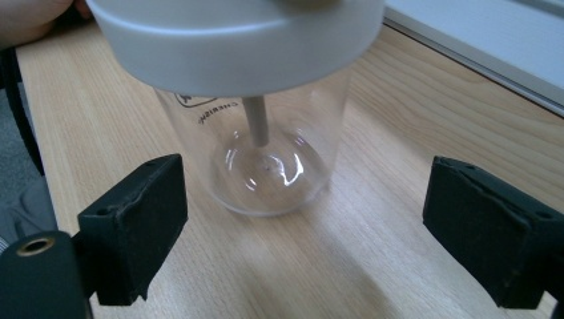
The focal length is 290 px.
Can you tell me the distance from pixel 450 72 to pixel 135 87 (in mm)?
229

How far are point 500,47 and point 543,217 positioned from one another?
0.180 meters

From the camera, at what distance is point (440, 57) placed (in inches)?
8.41

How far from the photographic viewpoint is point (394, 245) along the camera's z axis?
5.20 inches

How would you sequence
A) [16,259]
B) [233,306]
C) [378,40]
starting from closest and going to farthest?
[16,259], [233,306], [378,40]

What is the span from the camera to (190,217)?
14.7 cm

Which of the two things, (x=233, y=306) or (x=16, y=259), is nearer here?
(x=16, y=259)

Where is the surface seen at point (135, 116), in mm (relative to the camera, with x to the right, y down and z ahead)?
(-99, -29, 195)

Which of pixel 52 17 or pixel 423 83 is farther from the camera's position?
pixel 52 17

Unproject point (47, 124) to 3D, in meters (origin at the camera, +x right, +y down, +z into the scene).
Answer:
(-0.160, -0.024, 0.196)

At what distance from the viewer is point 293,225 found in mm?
141

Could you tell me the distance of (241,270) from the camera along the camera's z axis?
12.9 cm

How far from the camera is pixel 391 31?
238mm

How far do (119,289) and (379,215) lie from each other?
114 millimetres

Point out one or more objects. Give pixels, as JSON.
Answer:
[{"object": "clear round jar", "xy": [269, 153]}, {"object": "smooth white lid", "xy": [237, 40]}]

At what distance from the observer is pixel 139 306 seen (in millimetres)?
122

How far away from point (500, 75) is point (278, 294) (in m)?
0.195

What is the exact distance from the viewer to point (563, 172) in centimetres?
15.0
